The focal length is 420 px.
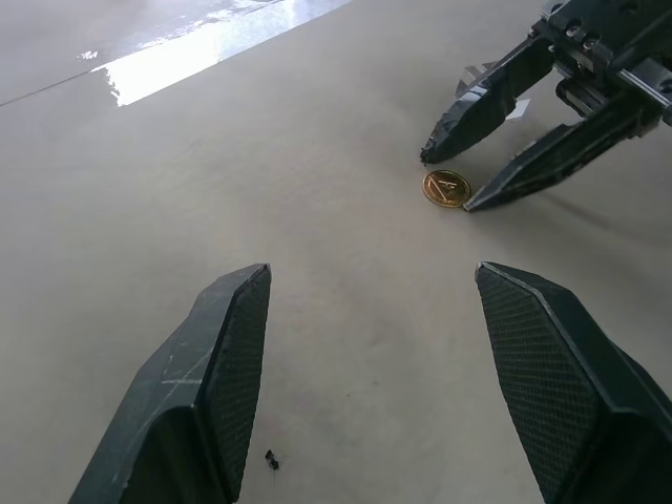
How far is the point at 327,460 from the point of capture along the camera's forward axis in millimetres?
125

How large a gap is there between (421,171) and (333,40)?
0.128 m

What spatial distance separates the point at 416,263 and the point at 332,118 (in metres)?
0.099

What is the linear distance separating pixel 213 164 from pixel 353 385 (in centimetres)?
12.3

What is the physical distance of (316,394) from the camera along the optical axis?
5.41 inches

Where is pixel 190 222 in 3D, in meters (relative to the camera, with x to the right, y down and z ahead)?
(-0.062, -0.013, 0.176)

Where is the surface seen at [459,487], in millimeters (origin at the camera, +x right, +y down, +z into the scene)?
(37, 70, 122)

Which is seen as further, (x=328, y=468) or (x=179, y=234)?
(x=179, y=234)

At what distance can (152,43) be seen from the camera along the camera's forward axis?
255 mm

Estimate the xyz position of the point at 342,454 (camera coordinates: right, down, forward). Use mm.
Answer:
(2, 62, 127)

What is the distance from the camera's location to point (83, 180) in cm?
18.4

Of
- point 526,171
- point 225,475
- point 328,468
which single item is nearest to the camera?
point 225,475

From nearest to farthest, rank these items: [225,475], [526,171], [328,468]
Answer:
[225,475]
[328,468]
[526,171]

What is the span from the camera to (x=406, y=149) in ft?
0.708

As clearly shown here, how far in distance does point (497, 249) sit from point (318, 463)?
4.55 inches

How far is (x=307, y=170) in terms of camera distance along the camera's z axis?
0.660 feet

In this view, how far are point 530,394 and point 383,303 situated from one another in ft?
0.288

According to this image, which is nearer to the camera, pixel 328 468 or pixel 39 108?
pixel 328 468

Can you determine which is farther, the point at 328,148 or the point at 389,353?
the point at 328,148

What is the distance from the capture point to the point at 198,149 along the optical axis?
0.202 m

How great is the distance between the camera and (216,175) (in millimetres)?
193

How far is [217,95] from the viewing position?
23.0cm

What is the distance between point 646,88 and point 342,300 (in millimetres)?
137
